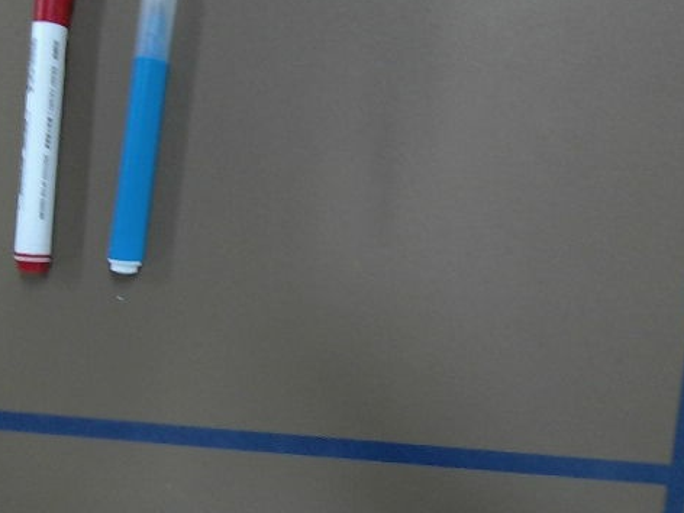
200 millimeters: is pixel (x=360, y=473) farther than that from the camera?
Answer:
Yes.
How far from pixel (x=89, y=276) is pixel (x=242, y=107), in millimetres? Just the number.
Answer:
110
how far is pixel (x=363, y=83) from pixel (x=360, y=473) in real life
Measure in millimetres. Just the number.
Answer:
188
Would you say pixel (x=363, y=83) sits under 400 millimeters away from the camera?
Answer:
Yes.
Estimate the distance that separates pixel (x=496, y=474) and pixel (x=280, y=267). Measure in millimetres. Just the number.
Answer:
146
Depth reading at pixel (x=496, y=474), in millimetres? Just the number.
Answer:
326
